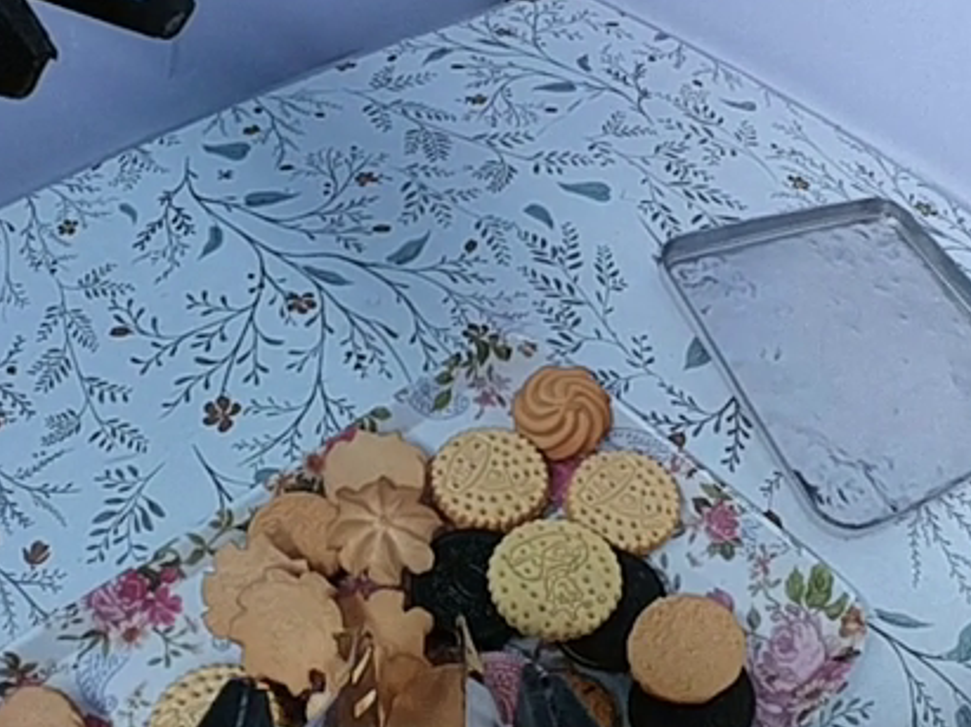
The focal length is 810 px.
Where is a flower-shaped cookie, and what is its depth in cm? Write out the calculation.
Location: (379, 529)
Edges: (334, 522), (429, 541)
Apparent span = √((429 - 334)² + (541 - 522)²) = 97 px
Real span ≈ 3.5 cm
Distance from the camera = focal length × real span / apparent span = 810 × 3.5 / 97 = 29.2 cm
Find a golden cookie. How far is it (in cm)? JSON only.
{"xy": [554, 574], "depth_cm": 26.9}
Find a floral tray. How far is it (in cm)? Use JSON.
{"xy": [116, 645], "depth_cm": 27.6}
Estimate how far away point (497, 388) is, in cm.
35.8
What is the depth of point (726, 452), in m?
0.330
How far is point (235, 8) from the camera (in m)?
0.577
